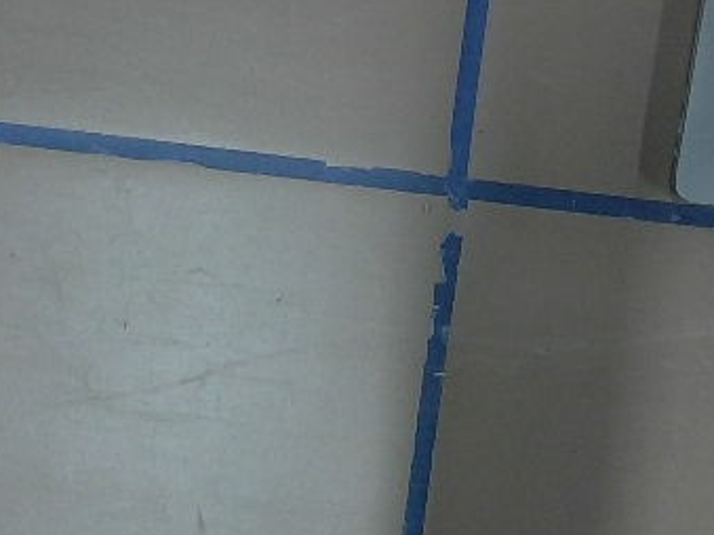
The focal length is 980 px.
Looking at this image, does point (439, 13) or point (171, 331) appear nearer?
point (439, 13)

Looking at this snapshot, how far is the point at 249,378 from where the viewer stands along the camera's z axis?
1.580 ft

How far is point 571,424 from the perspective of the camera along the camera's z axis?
0.480m

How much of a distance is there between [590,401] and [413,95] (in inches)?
6.75

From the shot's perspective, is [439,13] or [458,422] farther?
[458,422]

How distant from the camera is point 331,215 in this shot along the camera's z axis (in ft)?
1.532

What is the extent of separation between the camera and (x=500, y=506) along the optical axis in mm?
488

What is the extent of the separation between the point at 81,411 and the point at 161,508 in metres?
0.063

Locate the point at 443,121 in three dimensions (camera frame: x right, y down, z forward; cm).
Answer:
(4.1, -6.9, 45.8)

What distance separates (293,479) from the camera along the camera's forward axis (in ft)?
1.606

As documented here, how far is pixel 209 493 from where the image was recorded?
0.492 metres

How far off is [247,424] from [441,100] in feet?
0.605

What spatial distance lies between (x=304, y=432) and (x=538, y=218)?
15.5 cm

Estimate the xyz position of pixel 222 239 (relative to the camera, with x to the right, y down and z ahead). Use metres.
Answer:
(-0.065, -0.014, 0.470)

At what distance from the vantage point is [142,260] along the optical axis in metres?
0.473

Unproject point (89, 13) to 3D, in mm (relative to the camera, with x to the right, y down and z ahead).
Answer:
(-125, -119, 454)

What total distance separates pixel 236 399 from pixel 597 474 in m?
0.181

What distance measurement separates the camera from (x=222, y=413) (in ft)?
1.591

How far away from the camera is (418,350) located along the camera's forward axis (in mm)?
477

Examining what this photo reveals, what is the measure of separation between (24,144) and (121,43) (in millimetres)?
67

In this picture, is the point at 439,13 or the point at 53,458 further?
the point at 53,458
